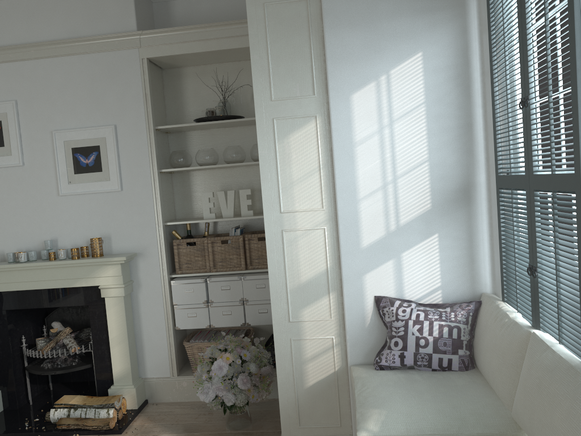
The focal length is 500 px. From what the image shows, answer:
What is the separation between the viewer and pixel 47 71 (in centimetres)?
382

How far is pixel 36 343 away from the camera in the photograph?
3982 mm

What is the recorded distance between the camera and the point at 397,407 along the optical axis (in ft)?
6.88

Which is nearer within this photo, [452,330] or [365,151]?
[452,330]

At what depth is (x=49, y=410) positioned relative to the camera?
386 centimetres

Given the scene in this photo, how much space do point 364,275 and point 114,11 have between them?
8.91 feet

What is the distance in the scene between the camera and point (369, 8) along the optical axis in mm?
2595

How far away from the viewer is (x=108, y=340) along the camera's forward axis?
3.81 m

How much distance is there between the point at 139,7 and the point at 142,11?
53 mm

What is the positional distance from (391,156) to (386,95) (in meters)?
0.32

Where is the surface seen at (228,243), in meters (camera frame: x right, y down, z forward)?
(-0.48, 0.20, 3.85)

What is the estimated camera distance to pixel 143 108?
3.77 m

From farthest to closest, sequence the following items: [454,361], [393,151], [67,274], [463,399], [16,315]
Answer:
[16,315]
[67,274]
[393,151]
[454,361]
[463,399]

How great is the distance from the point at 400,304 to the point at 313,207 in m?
0.69

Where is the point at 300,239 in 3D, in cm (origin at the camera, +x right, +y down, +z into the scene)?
(6, 12, 275)

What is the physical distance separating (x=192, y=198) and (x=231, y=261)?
690 mm

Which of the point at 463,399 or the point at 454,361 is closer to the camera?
the point at 463,399

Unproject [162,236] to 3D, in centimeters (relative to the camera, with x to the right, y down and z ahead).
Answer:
(-97, 14, 382)

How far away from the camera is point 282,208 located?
108 inches

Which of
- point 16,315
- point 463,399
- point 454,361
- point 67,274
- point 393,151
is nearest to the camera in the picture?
point 463,399

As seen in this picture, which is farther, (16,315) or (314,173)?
(16,315)

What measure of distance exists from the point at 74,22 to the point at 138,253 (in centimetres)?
180

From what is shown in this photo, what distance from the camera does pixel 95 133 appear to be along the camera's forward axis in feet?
12.5
